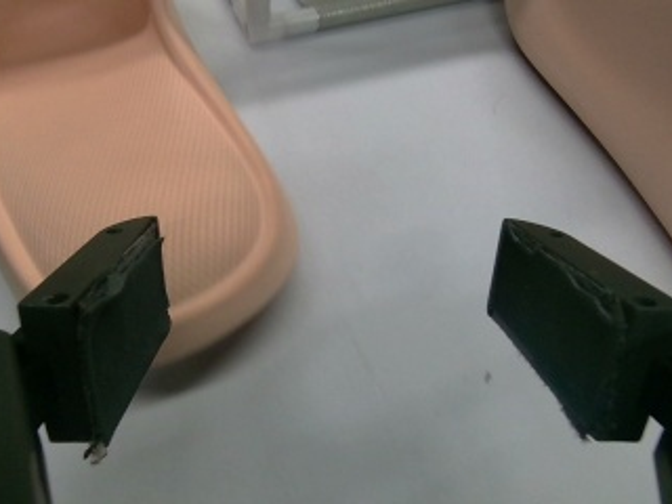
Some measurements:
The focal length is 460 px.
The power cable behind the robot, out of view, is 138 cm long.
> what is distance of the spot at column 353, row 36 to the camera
About 22.8 centimetres.
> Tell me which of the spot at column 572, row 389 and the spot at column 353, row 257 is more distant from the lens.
The spot at column 353, row 257.
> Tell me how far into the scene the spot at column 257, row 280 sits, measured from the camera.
About 12.8 centimetres.
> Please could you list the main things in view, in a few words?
Two peach slipper-like items, dark gripper jaws, pale surface, white and greenish object
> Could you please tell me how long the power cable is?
The power cable is 138 cm long.
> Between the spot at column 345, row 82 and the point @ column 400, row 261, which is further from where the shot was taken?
The spot at column 345, row 82.
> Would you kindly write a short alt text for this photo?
A robot gripper's two dark jaws hover over a pale surface with peach slipper-like items on either side.
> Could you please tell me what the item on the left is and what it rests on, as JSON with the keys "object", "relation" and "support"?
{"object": "peach slipper-like item", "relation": "on", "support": "pale grey surface"}
